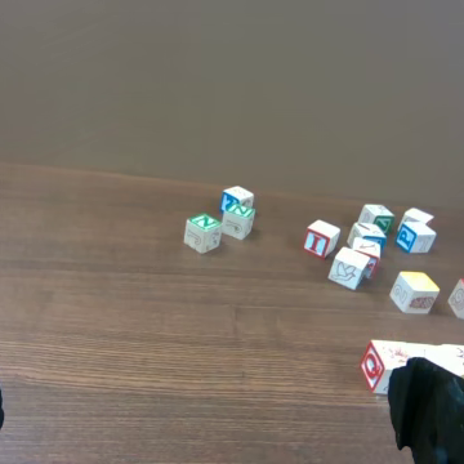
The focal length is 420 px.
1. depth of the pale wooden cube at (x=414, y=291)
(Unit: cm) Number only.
40.3
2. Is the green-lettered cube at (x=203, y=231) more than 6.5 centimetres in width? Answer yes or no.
no
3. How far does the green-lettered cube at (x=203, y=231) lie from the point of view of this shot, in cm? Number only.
44.8
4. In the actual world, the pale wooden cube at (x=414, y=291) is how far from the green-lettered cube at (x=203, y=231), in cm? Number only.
21.7
